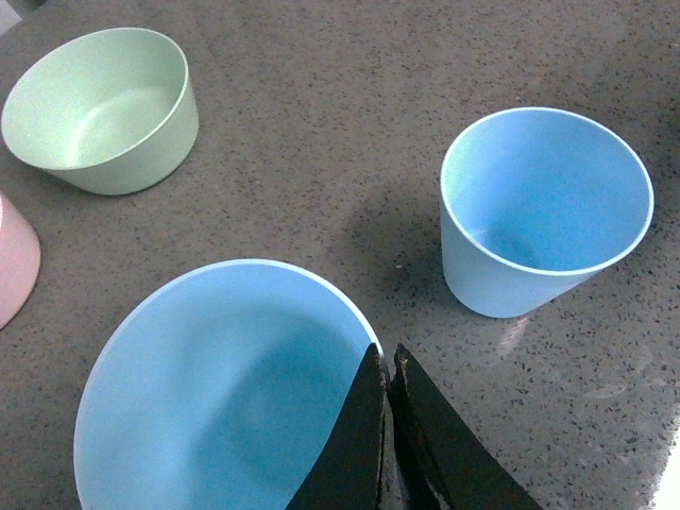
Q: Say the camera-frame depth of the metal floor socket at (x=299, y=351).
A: I'd need a view that shows the metal floor socket, and this one doesn't.
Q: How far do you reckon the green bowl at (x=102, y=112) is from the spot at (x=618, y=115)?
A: 0.355 m
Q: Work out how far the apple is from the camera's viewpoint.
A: I can't answer that: there isn't an apple in the photo.
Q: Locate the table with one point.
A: (x=319, y=126)
